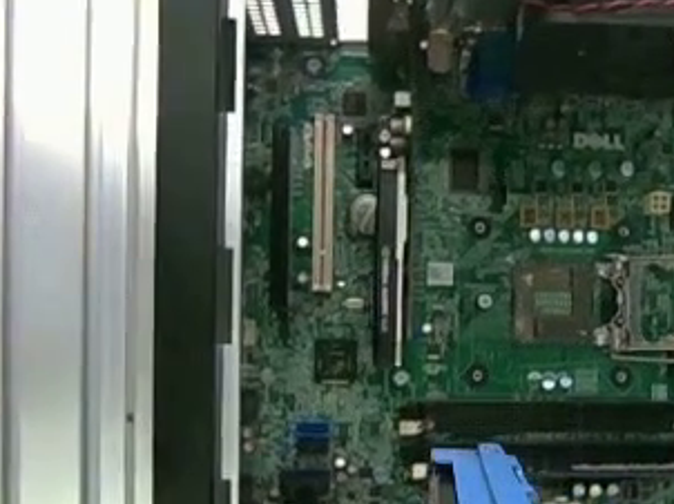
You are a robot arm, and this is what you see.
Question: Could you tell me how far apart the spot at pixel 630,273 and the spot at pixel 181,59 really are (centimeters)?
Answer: Just about 25.1 cm.

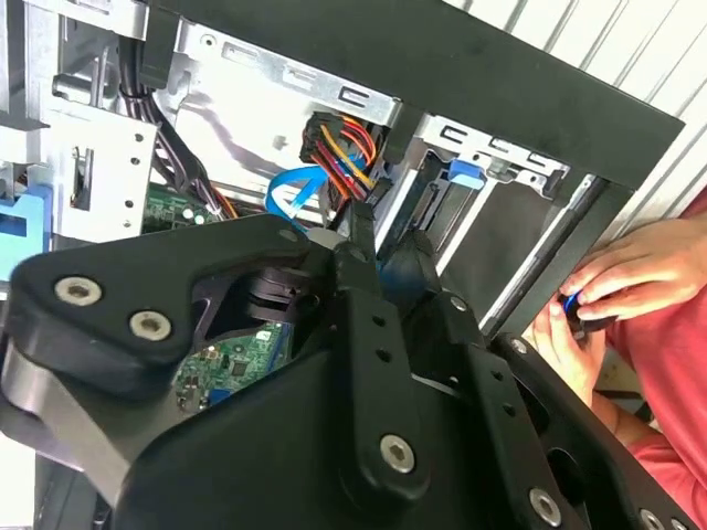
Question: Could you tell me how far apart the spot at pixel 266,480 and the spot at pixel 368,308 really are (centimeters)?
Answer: Just about 4.3 cm.

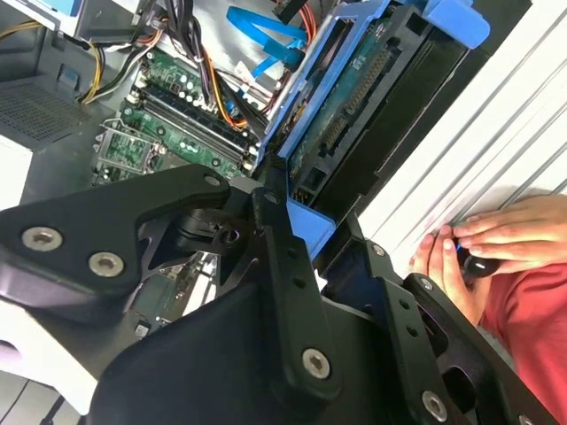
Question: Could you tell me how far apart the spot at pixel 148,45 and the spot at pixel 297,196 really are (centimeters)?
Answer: Just about 32.4 cm.

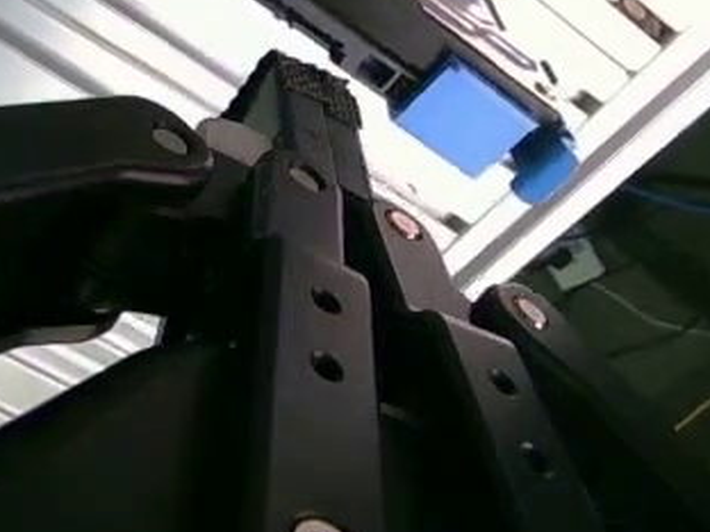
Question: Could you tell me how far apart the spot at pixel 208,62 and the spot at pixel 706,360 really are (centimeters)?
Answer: Just about 143.8 cm.

